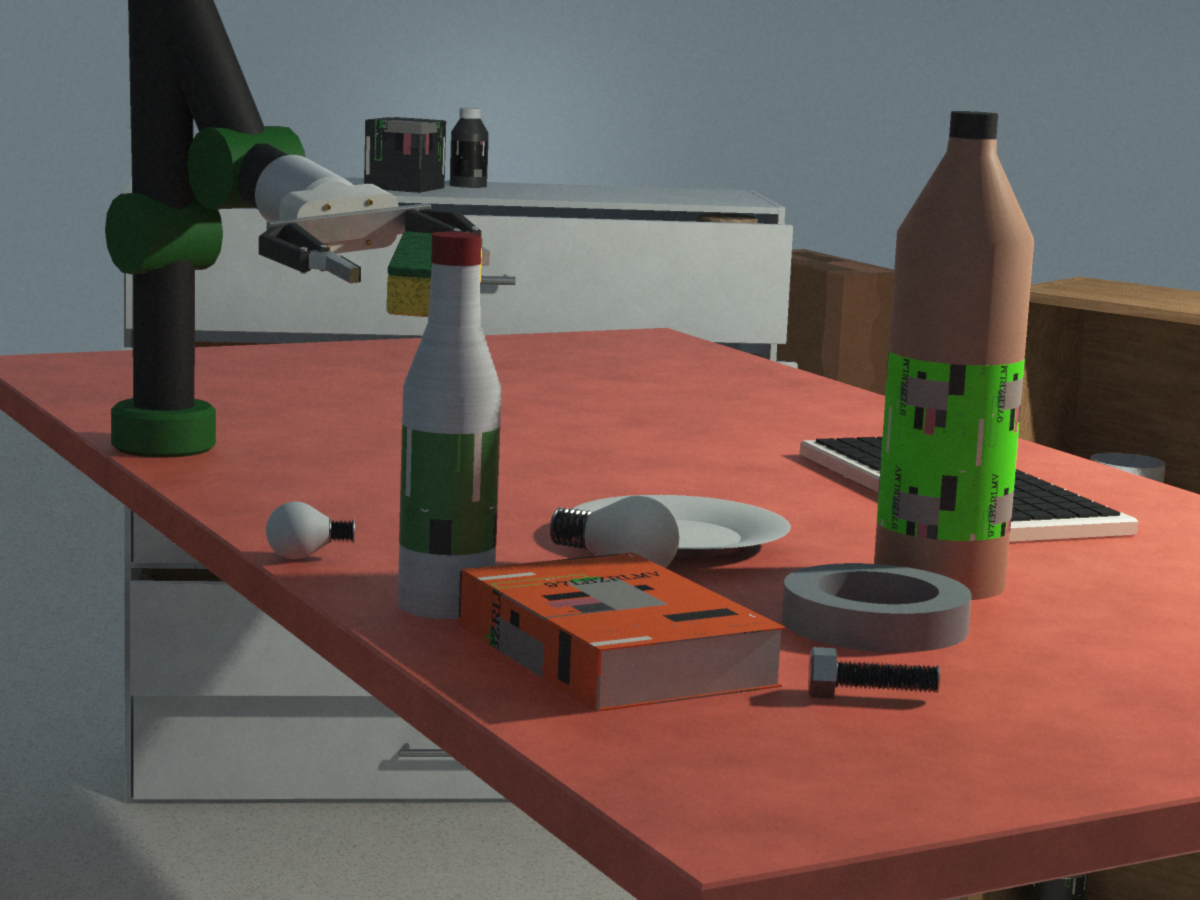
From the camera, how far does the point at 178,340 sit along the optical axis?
5.822ft

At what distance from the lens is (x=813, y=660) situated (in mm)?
1244

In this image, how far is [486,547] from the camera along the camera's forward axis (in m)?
1.374

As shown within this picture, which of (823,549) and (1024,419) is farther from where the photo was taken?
(1024,419)

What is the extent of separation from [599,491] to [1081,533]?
1.189ft

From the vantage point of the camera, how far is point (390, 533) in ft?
5.151

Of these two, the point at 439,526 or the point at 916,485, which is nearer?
the point at 439,526

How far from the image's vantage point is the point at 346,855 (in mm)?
2933

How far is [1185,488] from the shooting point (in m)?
2.541

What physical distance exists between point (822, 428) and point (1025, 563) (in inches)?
18.22

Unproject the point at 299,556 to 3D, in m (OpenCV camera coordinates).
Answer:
(-0.198, 0.070, 1.481)

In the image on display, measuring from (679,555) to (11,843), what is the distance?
1670 mm

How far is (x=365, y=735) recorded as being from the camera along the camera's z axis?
3087 mm

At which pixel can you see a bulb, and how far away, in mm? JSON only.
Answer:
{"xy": [304, 530], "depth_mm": 1472}

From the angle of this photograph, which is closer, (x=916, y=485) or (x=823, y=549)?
(x=916, y=485)

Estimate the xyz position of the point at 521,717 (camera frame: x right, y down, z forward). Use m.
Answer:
(-0.042, 0.142, 1.196)

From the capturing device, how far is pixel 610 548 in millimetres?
1458

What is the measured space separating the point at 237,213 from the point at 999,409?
5.138 ft
